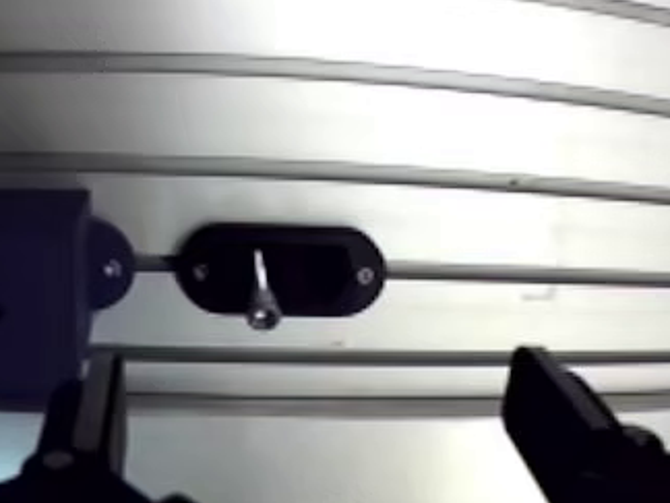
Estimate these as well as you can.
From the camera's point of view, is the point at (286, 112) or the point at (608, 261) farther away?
point at (608, 261)
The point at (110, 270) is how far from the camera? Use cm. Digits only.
37.8
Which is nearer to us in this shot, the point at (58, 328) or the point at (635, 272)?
point at (58, 328)
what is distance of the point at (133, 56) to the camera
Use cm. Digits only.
36.2
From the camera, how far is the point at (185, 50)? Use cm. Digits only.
36.0
